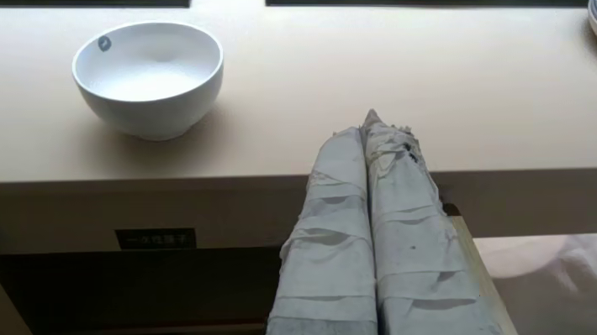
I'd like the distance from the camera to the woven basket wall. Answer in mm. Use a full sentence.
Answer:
The camera can't see the woven basket wall from here.
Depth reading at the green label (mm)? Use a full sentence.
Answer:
I can't see the green label here.
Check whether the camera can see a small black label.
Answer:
yep
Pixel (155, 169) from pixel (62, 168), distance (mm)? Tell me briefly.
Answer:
Straight-line distance, pixel (155, 169) to pixel (62, 168): 66 mm.
